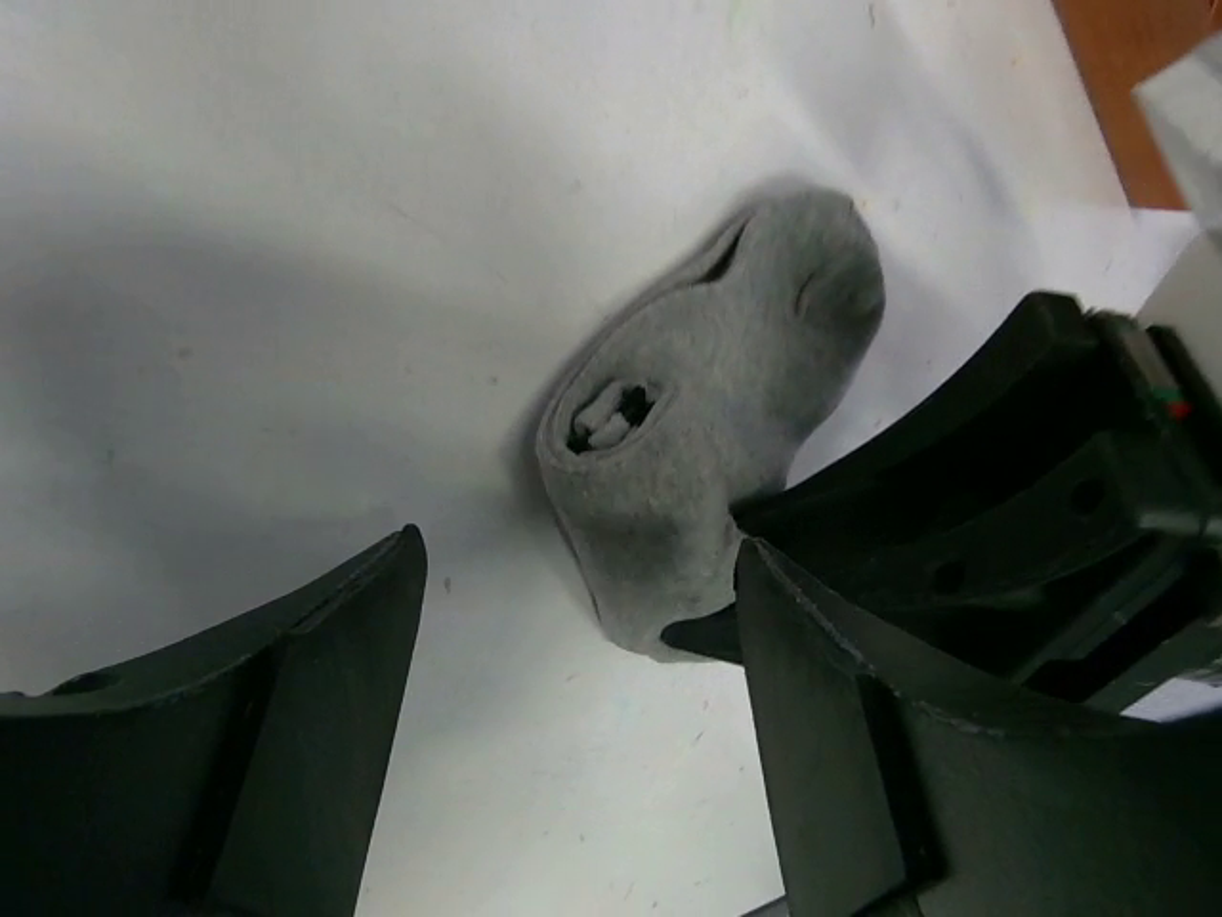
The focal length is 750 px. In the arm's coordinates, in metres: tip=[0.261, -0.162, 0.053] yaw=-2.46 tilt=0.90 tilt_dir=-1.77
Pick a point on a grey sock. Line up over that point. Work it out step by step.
Grey sock: at (680, 419)
Going straight down, the gripper lands at: (462, 492)
Gap right in the picture ~ 0.051 m
Gap up in the picture ~ 0.012 m
Picture right, in the arm's axes = (cos(yaw), sin(yaw)) = (cos(-2.46), sin(-2.46)) = (-0.777, -0.630)
Picture up, in the arm's axes = (-sin(yaw), cos(yaw)) = (0.630, -0.777)
Move = gap right * picture right + gap up * picture up = 0.051 * (-0.777, -0.630) + 0.012 * (0.630, -0.777) = (-0.032, -0.041) m
Goal = tip + move = (0.261, -0.162) + (-0.032, -0.041) = (0.229, -0.203) m
Length of the move = sqrt((-0.032)**2 + (-0.041)**2) = 0.052 m
Lined up before moving (within 0.02 m)? 0.052 >= 0.02, so no
